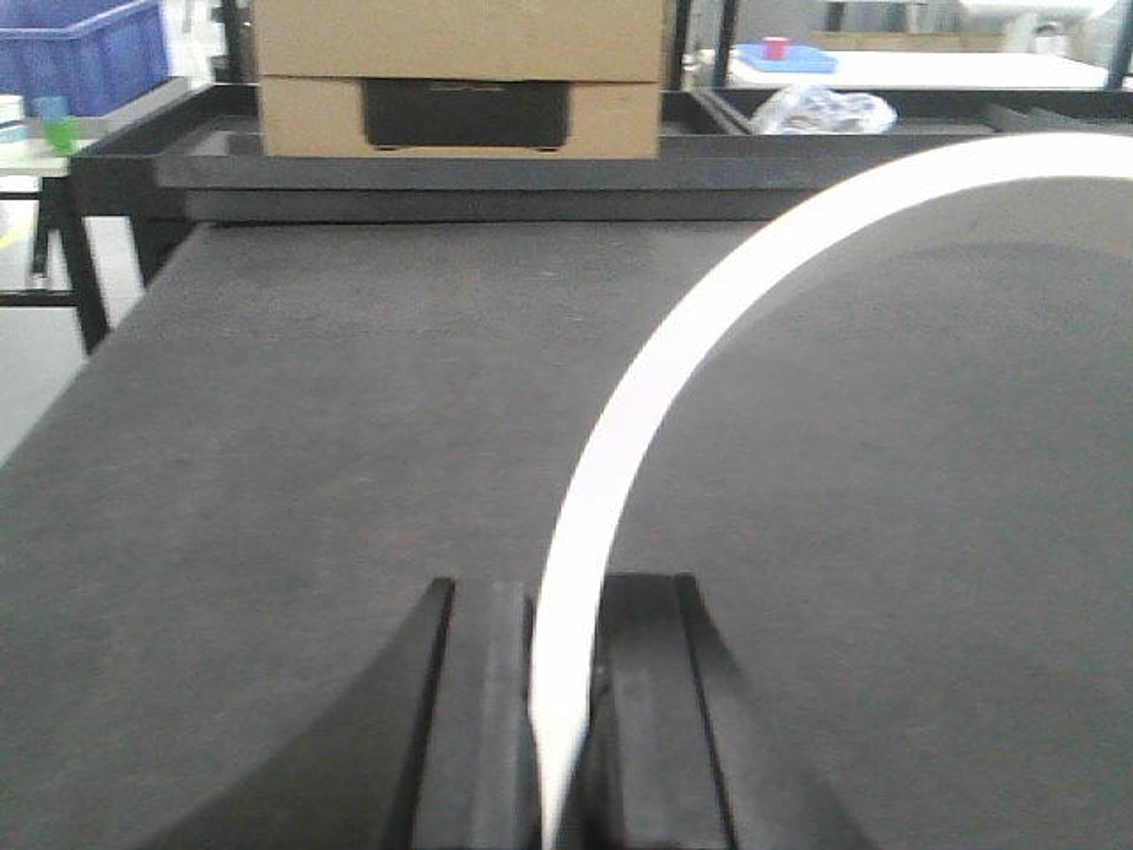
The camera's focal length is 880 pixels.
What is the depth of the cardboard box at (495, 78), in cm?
99.1
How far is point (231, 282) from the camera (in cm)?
89.9
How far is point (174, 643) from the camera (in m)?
0.46
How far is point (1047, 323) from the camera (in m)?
0.82
